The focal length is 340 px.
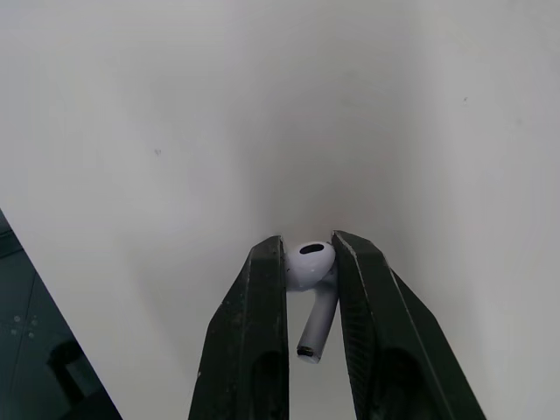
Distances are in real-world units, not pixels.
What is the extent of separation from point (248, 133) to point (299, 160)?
0.65 inches

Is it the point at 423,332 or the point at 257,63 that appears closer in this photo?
the point at 423,332

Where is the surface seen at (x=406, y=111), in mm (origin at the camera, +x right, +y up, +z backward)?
(35, 28, -95)

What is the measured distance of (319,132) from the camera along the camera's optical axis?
9.6 centimetres

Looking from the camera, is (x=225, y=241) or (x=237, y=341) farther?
(x=225, y=241)

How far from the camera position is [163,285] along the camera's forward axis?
0.108 m

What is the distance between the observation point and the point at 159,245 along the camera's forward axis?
105mm

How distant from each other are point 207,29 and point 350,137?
48mm

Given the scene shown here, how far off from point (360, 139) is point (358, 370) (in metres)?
0.060

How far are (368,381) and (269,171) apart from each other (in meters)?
0.059

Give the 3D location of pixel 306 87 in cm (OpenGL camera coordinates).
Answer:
(0.7, 3.3, -9.3)

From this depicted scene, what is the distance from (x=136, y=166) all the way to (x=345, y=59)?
0.214 feet

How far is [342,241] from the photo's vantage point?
0.292 ft

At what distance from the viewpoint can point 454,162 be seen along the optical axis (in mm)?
101

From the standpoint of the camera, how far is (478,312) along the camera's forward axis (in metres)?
0.116

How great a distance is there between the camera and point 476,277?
0.112 m

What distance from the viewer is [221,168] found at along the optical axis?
9.8 cm

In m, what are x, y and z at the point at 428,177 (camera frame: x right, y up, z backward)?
(0.044, 0.010, -0.101)

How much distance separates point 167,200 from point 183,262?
20mm

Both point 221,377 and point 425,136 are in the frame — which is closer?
point 221,377

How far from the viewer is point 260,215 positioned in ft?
0.337
